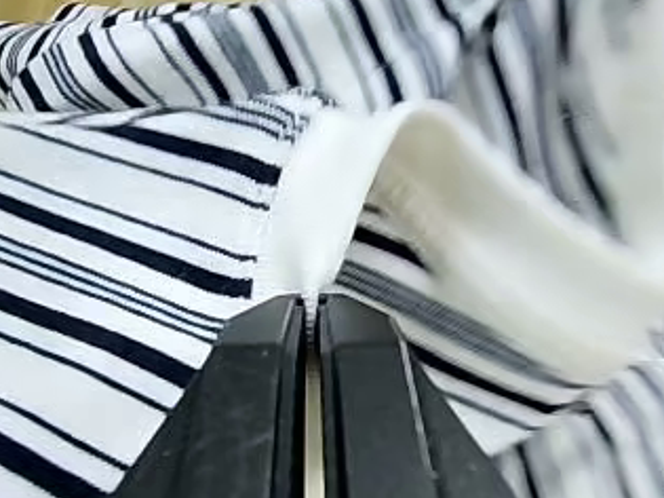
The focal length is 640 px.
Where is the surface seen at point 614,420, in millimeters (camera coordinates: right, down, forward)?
(68, 41, 153)

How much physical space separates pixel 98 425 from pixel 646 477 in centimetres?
11.9

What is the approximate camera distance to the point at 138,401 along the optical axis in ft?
0.38

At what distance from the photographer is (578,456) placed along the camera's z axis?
0.15m

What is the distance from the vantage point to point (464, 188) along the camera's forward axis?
0.391 ft

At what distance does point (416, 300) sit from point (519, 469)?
5.1cm

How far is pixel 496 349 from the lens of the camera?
0.12m

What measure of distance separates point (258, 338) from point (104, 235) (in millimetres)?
67

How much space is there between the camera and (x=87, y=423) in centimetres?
11.3

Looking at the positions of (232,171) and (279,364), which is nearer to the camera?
(279,364)

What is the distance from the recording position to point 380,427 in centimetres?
6.6

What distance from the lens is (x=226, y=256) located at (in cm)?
12.6

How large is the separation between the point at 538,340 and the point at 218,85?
9.1cm

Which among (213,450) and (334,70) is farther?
(334,70)

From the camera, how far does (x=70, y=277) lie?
12.7 centimetres

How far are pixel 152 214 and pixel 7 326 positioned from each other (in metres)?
0.04

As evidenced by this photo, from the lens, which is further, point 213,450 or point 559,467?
point 559,467

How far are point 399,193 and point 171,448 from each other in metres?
0.07

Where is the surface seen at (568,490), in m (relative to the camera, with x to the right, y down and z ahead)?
(0.053, 0.054, 0.143)

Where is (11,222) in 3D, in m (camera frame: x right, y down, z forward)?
(-0.067, -0.005, 0.133)

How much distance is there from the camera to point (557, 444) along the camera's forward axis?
0.488 ft
